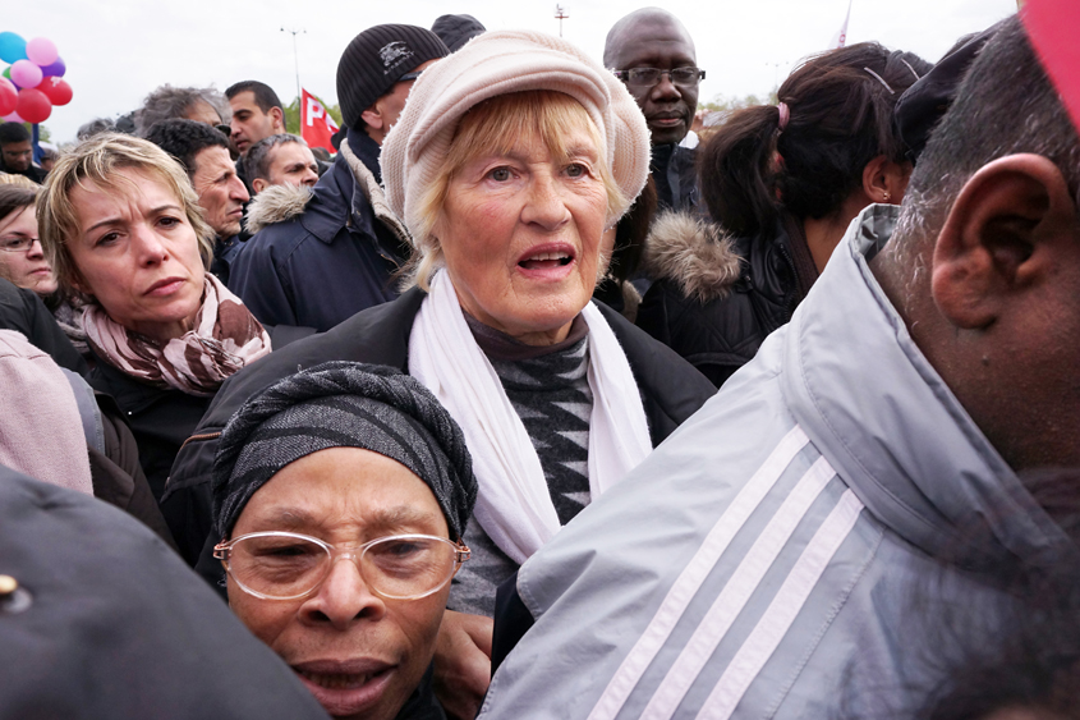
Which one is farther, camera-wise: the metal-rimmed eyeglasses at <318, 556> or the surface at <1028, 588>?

the metal-rimmed eyeglasses at <318, 556>

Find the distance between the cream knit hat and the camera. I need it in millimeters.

772mm

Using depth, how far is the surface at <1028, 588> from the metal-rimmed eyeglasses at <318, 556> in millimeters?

402mm

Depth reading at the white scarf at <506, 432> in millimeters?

788mm

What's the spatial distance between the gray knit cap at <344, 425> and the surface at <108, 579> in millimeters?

313mm

